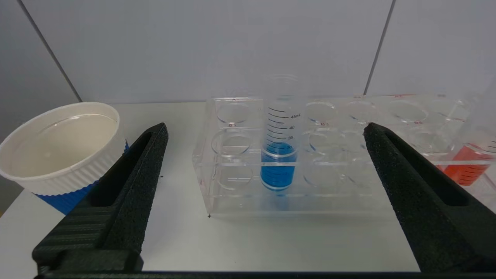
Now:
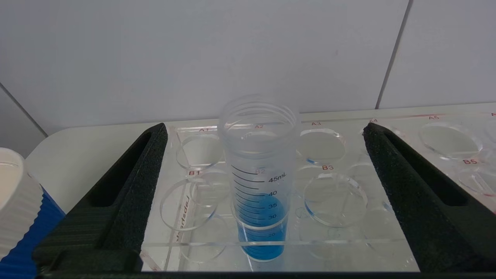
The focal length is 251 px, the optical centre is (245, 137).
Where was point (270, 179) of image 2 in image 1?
[291, 116]
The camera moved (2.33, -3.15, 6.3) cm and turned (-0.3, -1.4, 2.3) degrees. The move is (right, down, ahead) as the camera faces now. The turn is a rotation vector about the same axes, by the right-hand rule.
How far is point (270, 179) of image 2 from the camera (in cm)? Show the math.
Same point in image 1: (291, 116)
Lens distortion: small
With the camera's turn undone = (291, 116) rotated by (0.3, 1.4, -2.3) degrees = (296, 113)
Disparity in y = 113 - 179 = -66 px
Pixels from centre = 113 - 137 = -24 px
Depth = (focal length * move down - pixels from centre * move ahead) / disparity = (251 * (-3.15) - (-24) * 6.3) / (-66) = (-790.65 - (-151.2)) / (-66) = -639.45 / (-66) = 9.7 cm
